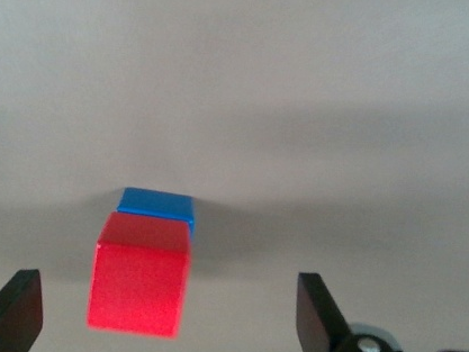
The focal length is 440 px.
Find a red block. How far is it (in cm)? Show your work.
Position in the image: (141, 267)
Edge pixels: (132, 332), (148, 216)
Apparent size = √((148 - 132)² + (332 - 216)²) = 117 px
True size ≈ 6.6 cm
Depth = focal length · true size / apparent size = 440 · 6.6 / 117 = 24.8 cm
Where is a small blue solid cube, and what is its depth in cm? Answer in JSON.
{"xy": [136, 201], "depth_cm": 29.4}
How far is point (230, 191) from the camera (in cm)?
32.3
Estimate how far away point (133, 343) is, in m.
0.338
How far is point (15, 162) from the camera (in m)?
0.315
